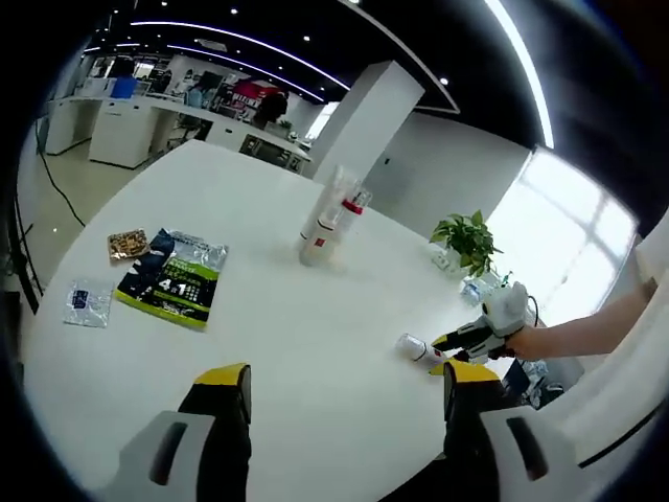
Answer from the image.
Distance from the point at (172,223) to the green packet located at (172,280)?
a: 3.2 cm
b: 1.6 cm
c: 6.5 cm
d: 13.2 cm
d
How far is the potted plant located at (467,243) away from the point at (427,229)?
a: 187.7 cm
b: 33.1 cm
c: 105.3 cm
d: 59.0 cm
a
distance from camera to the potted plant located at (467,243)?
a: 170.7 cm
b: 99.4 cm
b
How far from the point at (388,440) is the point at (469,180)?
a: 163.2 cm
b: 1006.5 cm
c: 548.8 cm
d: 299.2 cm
d
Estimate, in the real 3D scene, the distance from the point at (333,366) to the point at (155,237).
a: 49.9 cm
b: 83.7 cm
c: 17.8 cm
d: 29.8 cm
d
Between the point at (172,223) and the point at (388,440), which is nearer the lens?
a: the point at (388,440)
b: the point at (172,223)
a
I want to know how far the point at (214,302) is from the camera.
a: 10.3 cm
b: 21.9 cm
b
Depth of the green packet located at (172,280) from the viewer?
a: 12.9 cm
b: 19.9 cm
b
